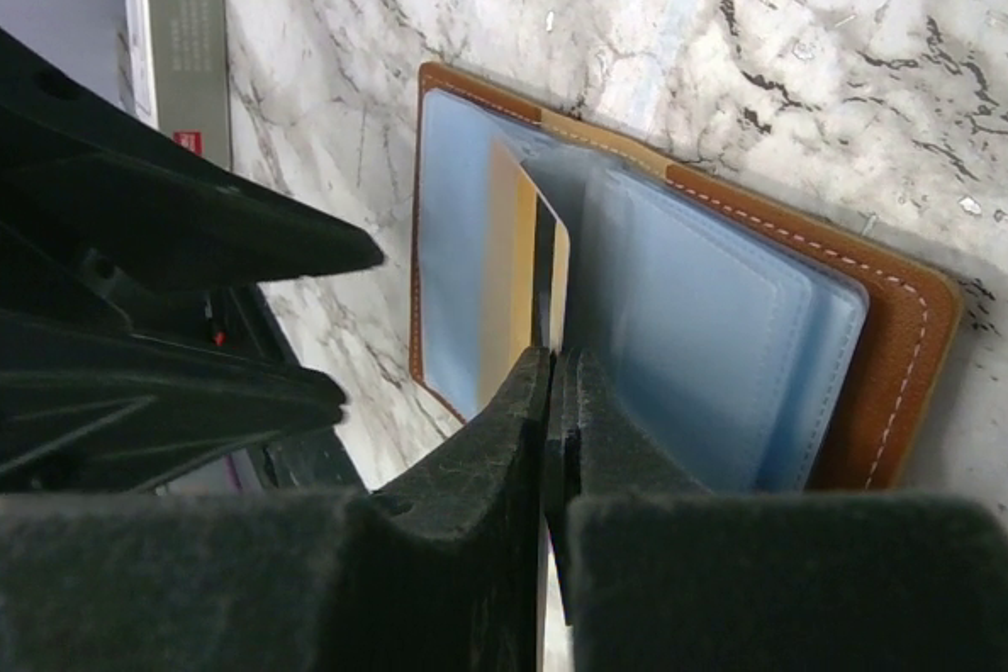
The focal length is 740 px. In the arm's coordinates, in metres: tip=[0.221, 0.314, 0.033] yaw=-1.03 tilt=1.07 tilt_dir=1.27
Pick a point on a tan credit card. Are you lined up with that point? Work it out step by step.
Tan credit card: pixel (526, 252)
Going straight down, the gripper lands at: (637, 342)
Error right in the image ≈ -0.018 m
Error up in the image ≈ 0.020 m
Image right, in the arm's axes = (cos(yaw), sin(yaw)) = (cos(-1.03), sin(-1.03)) = (0.515, -0.857)
Image up, in the arm's axes = (-sin(yaw), cos(yaw)) = (0.857, 0.515)
Move = error right × image right + error up × image up = -0.018 × (0.515, -0.857) + 0.020 × (0.857, 0.515) = (0.008, 0.026) m
Target = tip + move = (0.221, 0.314) + (0.008, 0.026) = (0.229, 0.340) m
Length of the move = √(0.008² + 0.026²) = 0.027 m
Lined up (within 0.02 m)? 0.027 ≥ 0.02, so no
